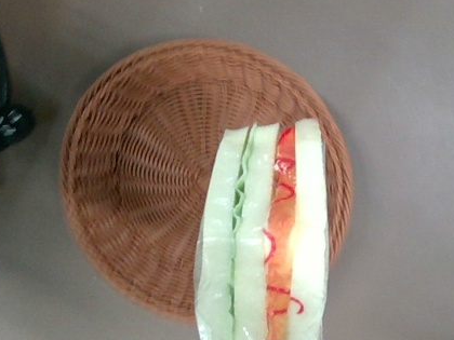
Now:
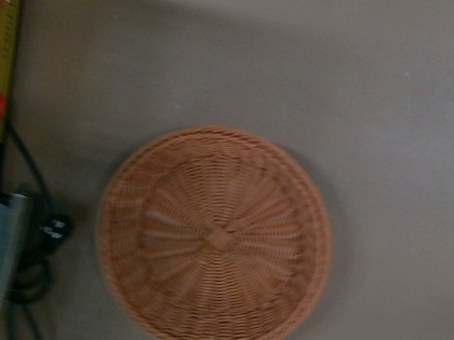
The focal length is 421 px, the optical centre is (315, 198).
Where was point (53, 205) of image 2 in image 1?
[13, 92]
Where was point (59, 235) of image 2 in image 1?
[13, 130]
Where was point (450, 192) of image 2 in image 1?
out of view
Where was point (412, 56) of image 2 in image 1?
out of view
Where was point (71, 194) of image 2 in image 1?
[40, 84]
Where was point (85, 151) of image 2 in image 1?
[69, 34]
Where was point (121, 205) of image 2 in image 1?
[102, 114]
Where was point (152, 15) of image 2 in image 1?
out of view
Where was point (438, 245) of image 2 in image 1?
out of view
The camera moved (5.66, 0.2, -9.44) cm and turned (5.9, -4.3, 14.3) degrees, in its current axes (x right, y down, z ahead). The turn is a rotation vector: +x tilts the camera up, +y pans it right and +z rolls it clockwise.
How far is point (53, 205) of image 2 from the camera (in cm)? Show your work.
Match in image 1: (13, 92)
Lens distortion: small
With the camera's turn undone = (13, 92) rotated by (-5.9, 4.3, -14.3) degrees = (51, 210)
Parallax in y = 210 − 205 = 5 px, too small to triangulate
Depth ≈ 56.9 cm
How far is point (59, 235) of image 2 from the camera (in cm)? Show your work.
Match in image 1: (13, 130)
Lens distortion: small
With the camera's turn undone = (13, 130) rotated by (-5.9, 4.3, -14.3) degrees = (57, 244)
Parallax in y = 244 − 235 = 9 px, too small to triangulate
Depth ≈ 54.8 cm
